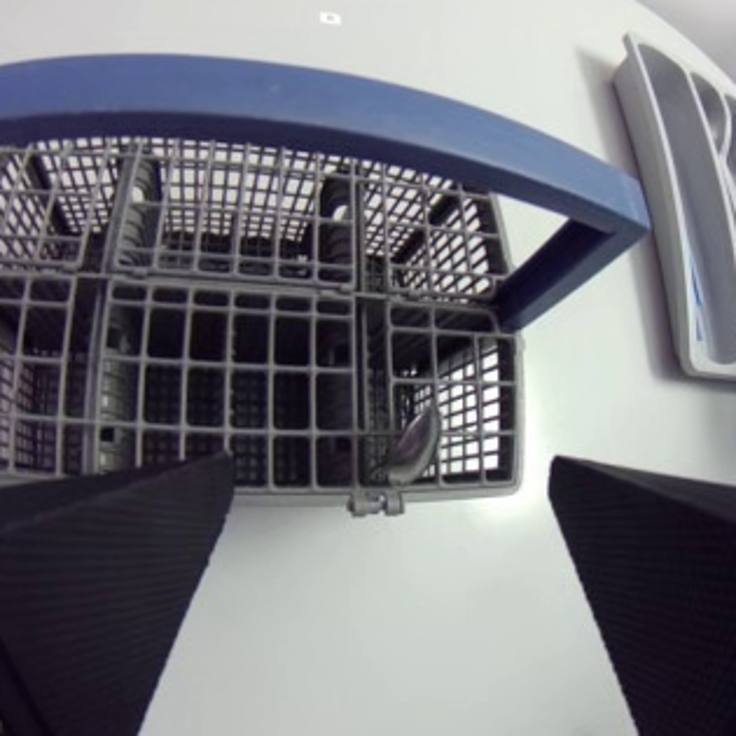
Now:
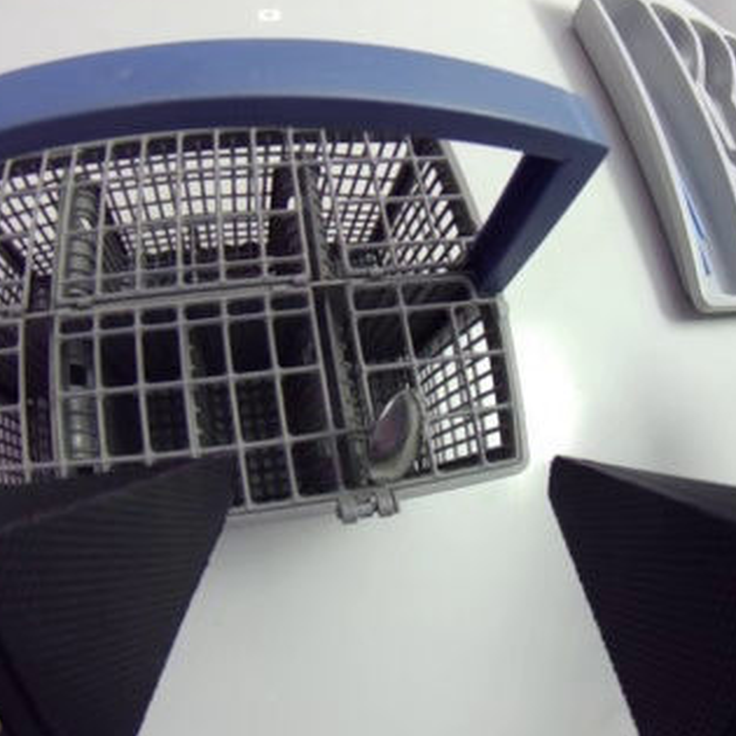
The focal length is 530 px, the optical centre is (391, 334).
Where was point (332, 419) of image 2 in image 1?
[357, 420]
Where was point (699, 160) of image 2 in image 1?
[709, 231]
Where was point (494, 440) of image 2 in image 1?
[491, 462]
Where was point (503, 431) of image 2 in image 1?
[501, 455]
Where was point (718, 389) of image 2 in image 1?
[690, 448]
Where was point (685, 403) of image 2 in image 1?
[658, 456]
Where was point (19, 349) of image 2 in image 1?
[69, 305]
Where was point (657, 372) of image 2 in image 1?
[637, 424]
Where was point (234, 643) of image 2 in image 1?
[207, 616]
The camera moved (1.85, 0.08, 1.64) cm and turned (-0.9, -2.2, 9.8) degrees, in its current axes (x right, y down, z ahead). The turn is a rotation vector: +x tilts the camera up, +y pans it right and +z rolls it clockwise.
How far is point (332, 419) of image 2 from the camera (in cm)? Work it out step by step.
Same point in image 1: (357, 420)
Lens distortion: small
Without the rotation = (357, 420) rotated by (0.9, 2.2, -9.8) degrees = (392, 414)
Shift in x = 392 − 332 = 60 px
Pixels from centre = 392 − 391 = 1 px
Depth = (focal length × move right − pixels from centre × move ahead) ÷ shift = (530 × 1.85 − 1 × 1.64) ÷ 60 = (980.5 − 1.64) ÷ 60 = 978.86 ÷ 60 = 16.3 cm
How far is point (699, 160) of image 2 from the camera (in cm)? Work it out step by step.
Same point in image 1: (709, 231)
Lens distortion: too large to triangulate
Estimated depth ≈ 41.1 cm
